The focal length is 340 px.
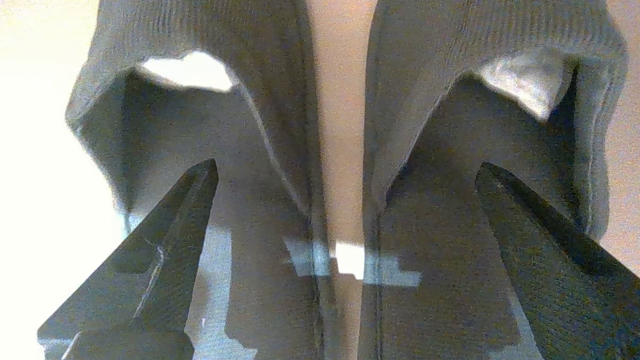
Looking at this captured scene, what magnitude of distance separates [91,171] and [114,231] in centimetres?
3.2

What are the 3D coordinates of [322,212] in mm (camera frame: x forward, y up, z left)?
(157, -15, -1)

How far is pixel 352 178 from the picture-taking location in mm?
160

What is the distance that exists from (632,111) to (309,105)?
147mm

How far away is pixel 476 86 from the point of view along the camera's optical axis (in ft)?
0.51

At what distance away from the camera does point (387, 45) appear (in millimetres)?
155

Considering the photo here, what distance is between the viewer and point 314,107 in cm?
16.3

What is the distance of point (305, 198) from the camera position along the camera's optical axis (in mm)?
147

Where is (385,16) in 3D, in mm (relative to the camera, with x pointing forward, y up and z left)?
(159, 77, -31)

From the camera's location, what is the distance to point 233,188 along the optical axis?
0.14m

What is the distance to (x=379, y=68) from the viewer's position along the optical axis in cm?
15.7

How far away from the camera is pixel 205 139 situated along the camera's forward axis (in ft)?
0.49

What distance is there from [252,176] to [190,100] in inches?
1.78

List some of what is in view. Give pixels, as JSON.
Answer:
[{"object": "footbed", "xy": [443, 239]}]

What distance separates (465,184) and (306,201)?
68 millimetres
